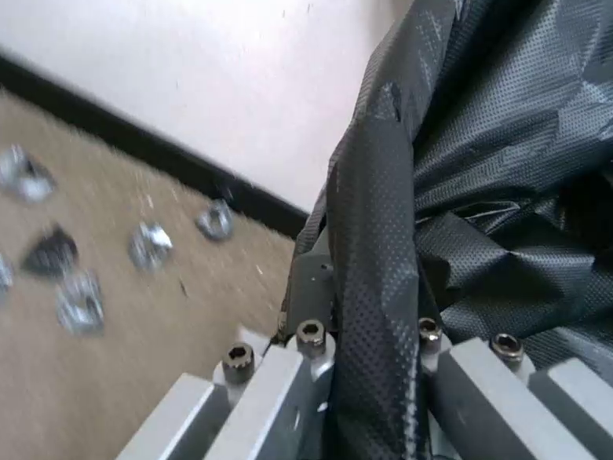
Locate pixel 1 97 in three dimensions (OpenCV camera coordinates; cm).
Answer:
(-43.2, -14.1, 54.7)

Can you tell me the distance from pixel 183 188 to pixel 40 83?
214mm

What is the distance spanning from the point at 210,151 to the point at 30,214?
238 millimetres

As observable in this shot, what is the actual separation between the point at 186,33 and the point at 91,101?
0.167 meters

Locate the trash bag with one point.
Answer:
[383,259]

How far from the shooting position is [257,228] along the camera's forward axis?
658 millimetres

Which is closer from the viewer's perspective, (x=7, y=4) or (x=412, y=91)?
(x=412, y=91)

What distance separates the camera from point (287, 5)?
1.500ft

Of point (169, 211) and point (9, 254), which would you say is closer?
point (9, 254)

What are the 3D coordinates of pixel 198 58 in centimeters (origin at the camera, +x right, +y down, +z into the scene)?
(-14.1, -16.9, 49.9)

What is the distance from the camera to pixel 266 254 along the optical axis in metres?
0.646

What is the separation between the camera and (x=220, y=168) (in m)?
0.597

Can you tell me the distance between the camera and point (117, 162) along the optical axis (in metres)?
0.578

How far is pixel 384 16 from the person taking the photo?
1.513 ft

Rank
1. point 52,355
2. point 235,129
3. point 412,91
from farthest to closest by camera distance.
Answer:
point 235,129
point 52,355
point 412,91

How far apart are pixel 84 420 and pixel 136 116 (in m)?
0.304

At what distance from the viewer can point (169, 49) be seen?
0.494m

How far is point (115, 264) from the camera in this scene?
0.516m
